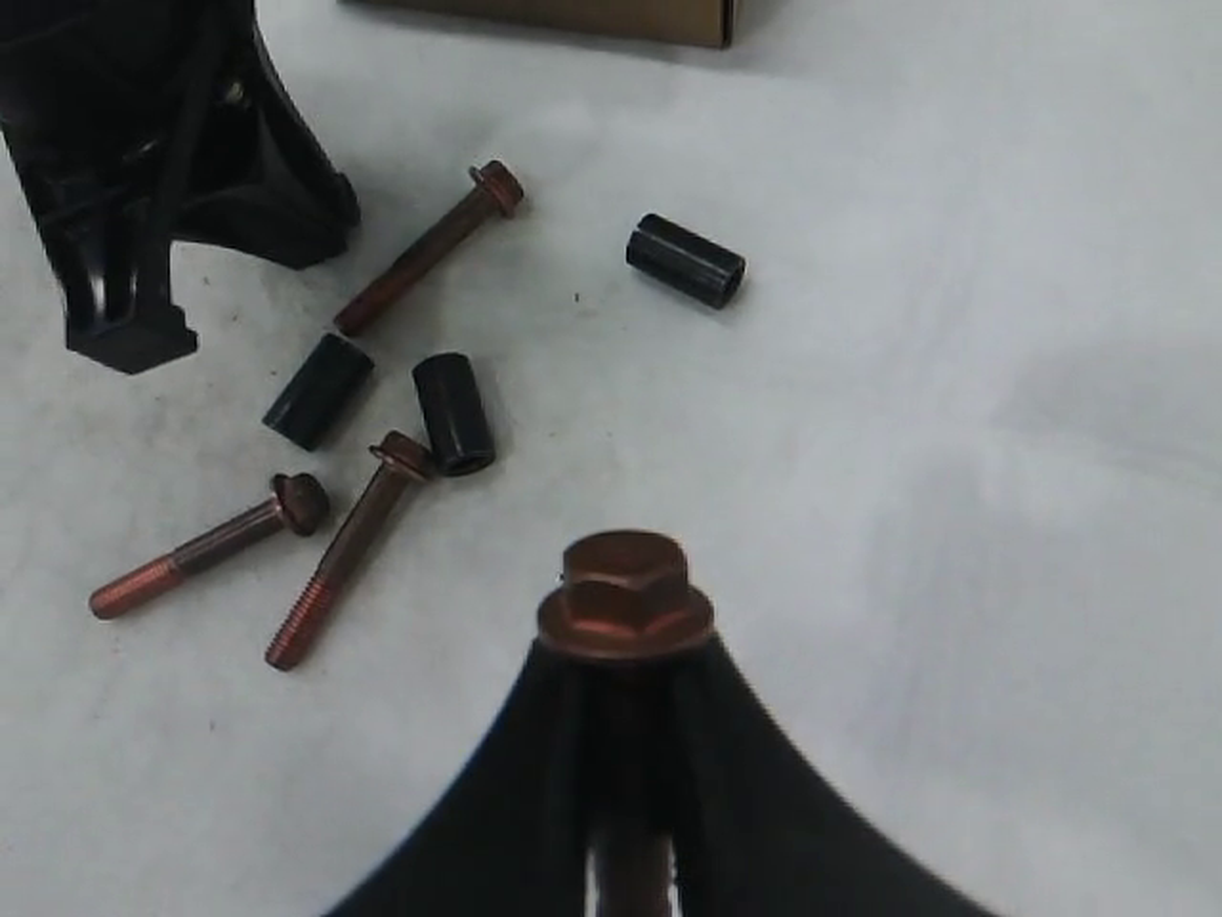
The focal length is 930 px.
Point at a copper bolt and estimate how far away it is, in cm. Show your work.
Location: (499, 191)
Opposite edges: (363, 331), (509, 173)
Apparent size = √((509 - 363)² + (331 - 173)²) = 215 px
True size ≈ 7.0 cm
Depth = focal length × true size / apparent size = 930 × 7.0 / 215 = 30.3 cm
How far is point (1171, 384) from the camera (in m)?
0.258
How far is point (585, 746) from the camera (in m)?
0.101
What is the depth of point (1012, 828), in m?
0.235
